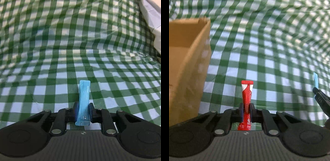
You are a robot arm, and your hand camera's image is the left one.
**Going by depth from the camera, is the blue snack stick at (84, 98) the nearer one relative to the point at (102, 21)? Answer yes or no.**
Yes

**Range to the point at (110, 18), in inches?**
14.9

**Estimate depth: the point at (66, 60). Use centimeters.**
35.5

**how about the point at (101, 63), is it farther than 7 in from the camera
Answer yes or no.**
Yes

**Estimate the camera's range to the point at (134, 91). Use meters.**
0.245

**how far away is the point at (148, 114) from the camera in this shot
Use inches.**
7.0

